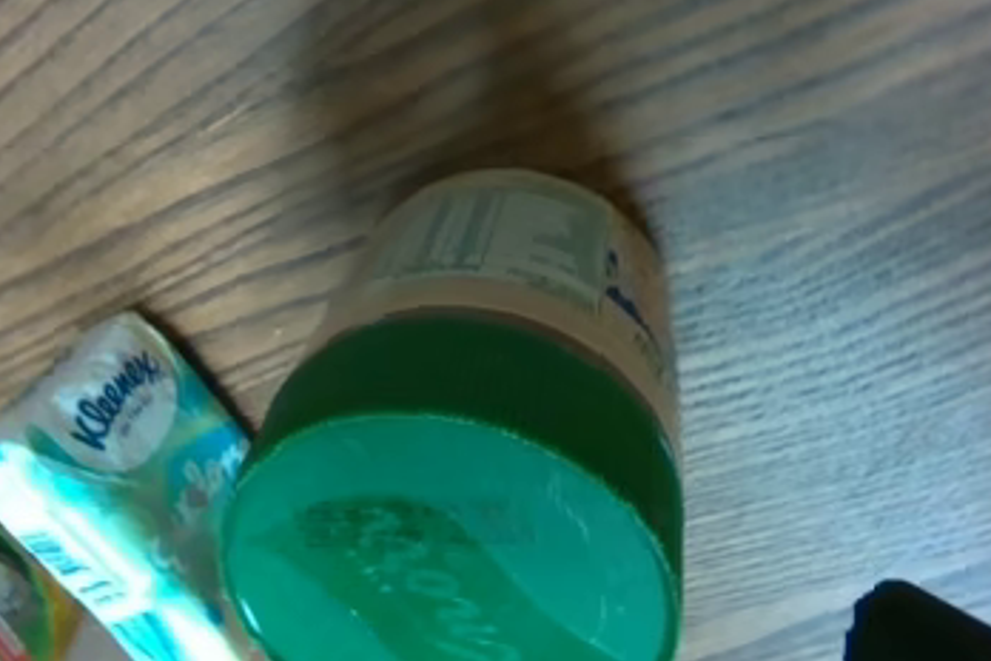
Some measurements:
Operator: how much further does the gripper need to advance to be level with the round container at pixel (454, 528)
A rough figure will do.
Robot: ~3 cm
